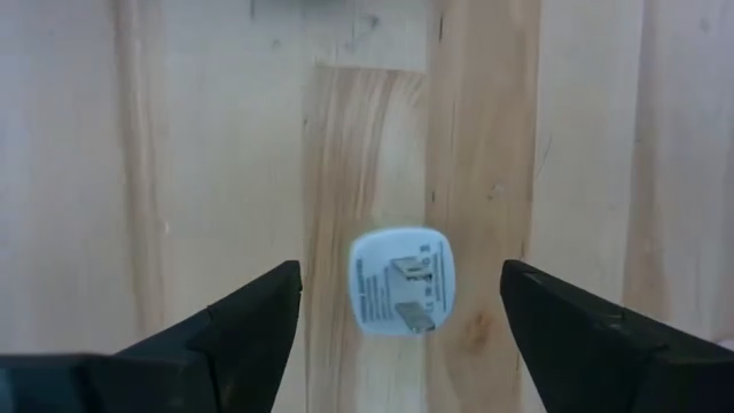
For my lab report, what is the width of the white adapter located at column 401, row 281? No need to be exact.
about 3 centimetres
